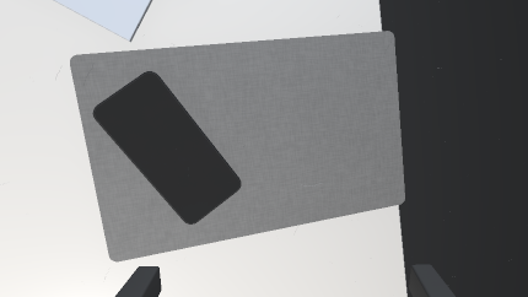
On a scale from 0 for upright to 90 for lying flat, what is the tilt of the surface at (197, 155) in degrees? roughly 90°
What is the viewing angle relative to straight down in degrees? roughly 13°
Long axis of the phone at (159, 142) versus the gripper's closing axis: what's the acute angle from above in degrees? roughly 54°
